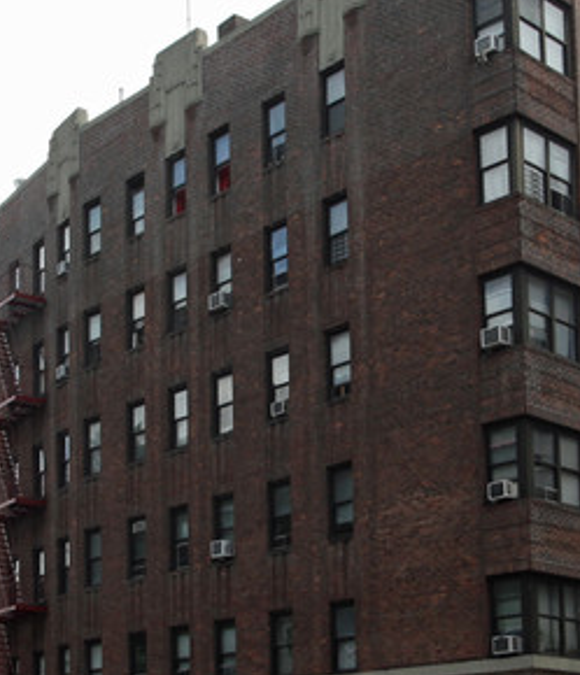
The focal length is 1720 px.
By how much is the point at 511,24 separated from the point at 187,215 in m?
12.2

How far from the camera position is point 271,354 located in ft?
135

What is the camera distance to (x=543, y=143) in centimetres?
3613

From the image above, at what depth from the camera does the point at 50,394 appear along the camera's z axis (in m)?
51.4

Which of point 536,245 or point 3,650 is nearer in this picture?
point 536,245

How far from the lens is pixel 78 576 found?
4867cm

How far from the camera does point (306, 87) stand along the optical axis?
40.8m

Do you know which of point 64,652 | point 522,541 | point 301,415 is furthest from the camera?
point 64,652

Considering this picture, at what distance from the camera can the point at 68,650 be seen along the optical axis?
49104 mm

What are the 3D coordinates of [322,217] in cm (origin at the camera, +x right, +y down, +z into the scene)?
(76, -279, 3990)

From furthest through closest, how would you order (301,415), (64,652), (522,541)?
1. (64,652)
2. (301,415)
3. (522,541)

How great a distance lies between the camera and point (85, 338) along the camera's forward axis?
49.8 m

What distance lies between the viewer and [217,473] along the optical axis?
42562mm

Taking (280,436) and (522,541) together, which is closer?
(522,541)

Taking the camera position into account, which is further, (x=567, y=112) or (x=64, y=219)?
(x=64, y=219)

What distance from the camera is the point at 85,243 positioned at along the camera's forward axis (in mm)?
50161

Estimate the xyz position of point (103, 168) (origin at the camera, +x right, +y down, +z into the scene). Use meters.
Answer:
(-5.36, -4.86, 49.38)

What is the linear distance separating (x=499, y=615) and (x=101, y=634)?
53.7 ft

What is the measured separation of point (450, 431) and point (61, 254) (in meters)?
19.5

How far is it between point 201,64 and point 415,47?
8.91 m

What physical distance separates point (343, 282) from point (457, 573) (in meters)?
7.59

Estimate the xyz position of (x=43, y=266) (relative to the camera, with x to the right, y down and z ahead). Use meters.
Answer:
(-7.59, -2.19, 52.80)

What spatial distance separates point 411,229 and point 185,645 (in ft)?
43.2
